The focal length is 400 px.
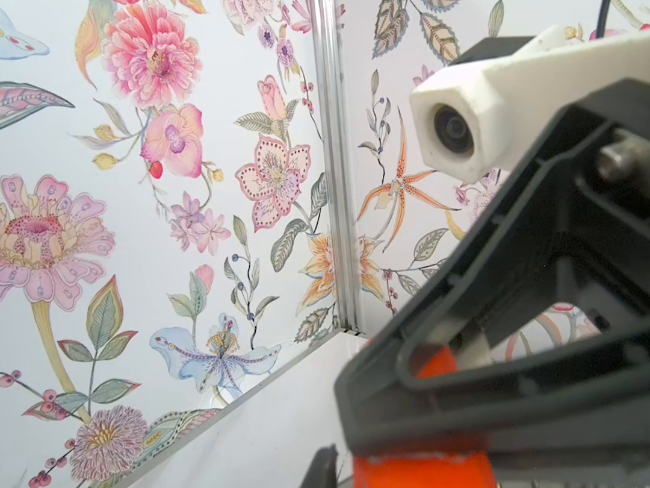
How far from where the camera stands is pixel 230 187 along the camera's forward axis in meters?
0.67

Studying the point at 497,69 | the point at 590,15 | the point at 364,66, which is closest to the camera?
the point at 497,69

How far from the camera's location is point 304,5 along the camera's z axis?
74.4cm

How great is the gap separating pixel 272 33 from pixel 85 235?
0.42 metres

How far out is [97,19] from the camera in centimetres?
51.6

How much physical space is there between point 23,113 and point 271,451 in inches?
18.27

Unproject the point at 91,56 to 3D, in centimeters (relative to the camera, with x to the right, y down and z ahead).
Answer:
(-27.2, -20.8, 51.5)

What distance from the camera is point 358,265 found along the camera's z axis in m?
0.87

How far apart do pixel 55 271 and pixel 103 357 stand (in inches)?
4.73

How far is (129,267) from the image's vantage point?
57.2cm

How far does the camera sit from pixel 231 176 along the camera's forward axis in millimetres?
674

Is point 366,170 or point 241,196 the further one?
point 366,170

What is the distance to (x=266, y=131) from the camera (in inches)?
28.08

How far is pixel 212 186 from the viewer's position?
652 mm

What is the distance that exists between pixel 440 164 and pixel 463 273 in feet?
0.30

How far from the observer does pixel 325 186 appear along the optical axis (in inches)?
32.77

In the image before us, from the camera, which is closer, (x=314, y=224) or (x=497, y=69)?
(x=497, y=69)

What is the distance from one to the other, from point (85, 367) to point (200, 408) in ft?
0.61

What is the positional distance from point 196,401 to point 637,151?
0.69 meters

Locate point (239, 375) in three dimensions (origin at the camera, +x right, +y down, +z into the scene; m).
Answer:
(-0.141, 0.212, 0.723)

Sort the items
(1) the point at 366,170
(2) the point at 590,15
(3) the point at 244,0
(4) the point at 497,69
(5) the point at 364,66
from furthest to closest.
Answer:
1. (1) the point at 366,170
2. (5) the point at 364,66
3. (3) the point at 244,0
4. (2) the point at 590,15
5. (4) the point at 497,69

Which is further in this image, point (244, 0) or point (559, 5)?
point (244, 0)

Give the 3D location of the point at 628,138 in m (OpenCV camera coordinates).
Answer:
(0.061, -0.020, 0.075)
